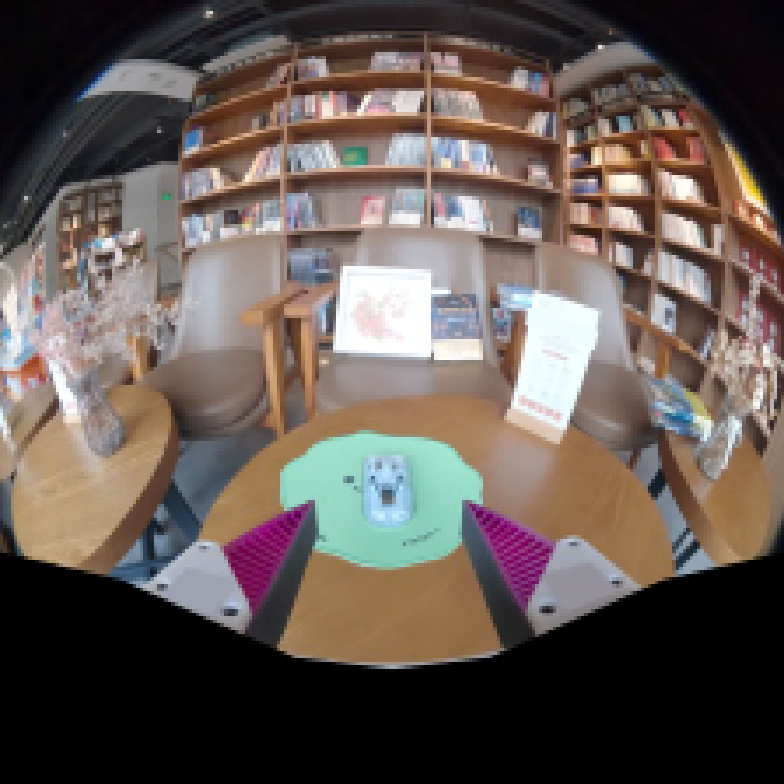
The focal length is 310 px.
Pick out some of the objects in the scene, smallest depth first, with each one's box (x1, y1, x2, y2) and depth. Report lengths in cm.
1. white desk calendar: [144, 542, 252, 634]; 6.9 cm
2. white desk calendar: [525, 536, 640, 634]; 6.9 cm
3. round wooden side table: [200, 396, 672, 662]; 22.7 cm
4. green mouse pad: [280, 430, 483, 570]; 38.1 cm
5. white desk calendar: [508, 290, 598, 444]; 39.1 cm
6. brown leather chair: [536, 242, 686, 455]; 68.9 cm
7. brown leather chair: [140, 234, 301, 441]; 81.7 cm
8. white framed picture: [332, 266, 430, 357]; 94.7 cm
9. brown leather chair: [287, 228, 511, 416]; 96.4 cm
10. green book: [343, 147, 368, 164]; 153.8 cm

